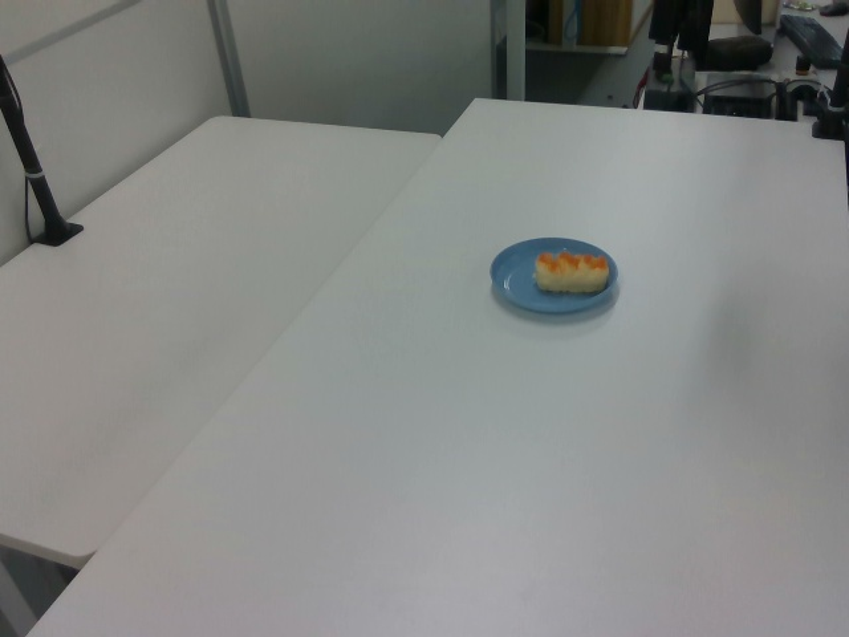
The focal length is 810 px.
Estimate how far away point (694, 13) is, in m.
1.07
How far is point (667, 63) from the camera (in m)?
1.04
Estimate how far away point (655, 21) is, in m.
1.00
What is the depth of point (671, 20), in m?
0.99
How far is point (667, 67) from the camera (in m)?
1.04
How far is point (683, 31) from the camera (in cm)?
109.7
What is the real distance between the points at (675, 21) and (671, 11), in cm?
3.5
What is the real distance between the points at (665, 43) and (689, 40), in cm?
11.3
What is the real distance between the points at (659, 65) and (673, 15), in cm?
7.0
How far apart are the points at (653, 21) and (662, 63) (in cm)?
5.8
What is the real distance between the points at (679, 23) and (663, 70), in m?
0.06
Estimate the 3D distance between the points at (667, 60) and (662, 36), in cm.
4.4
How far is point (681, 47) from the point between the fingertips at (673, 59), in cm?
4.3
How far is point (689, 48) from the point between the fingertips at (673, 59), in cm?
4.4
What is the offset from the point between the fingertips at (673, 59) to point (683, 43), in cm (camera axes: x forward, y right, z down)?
2.4, 2.2, -2.9
